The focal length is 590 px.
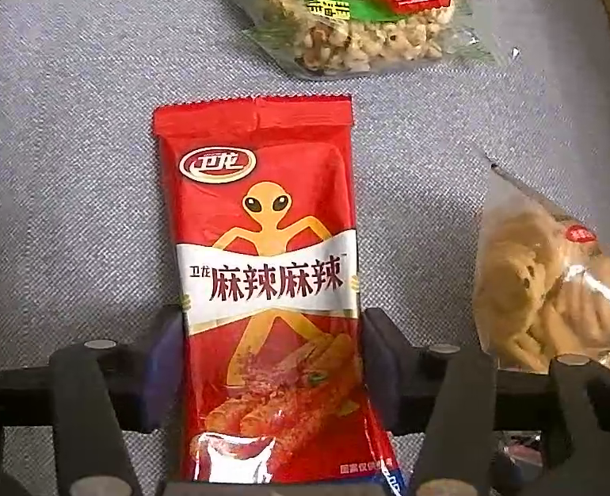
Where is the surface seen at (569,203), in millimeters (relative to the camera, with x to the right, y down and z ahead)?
(102, -15, 211)

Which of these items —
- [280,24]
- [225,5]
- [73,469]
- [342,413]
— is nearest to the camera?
[73,469]

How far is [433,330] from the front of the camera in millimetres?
187

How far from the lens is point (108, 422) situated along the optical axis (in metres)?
0.077

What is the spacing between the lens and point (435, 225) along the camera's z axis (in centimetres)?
19.7

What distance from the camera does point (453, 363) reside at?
3.87 inches

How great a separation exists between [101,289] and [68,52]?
0.088m

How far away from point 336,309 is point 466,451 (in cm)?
8.9

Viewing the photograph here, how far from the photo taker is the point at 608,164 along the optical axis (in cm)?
22.1

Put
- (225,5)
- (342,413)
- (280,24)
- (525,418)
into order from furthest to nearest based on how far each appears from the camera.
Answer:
(225,5)
(280,24)
(342,413)
(525,418)

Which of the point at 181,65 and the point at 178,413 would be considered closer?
the point at 178,413

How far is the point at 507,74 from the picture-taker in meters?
0.221

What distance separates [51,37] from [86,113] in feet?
0.122

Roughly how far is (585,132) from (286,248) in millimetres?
143

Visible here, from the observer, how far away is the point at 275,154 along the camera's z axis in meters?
0.171

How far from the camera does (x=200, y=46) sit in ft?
0.657

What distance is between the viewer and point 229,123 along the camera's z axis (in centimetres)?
17.3

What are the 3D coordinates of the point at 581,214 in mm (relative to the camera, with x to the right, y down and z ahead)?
(107, -11, 211)

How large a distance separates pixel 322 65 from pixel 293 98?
2.1 cm

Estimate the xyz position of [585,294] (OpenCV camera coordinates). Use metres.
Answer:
(0.069, 0.013, 0.134)

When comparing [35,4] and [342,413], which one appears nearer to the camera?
[342,413]

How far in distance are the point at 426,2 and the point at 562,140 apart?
0.274 ft

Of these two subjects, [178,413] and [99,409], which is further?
[178,413]
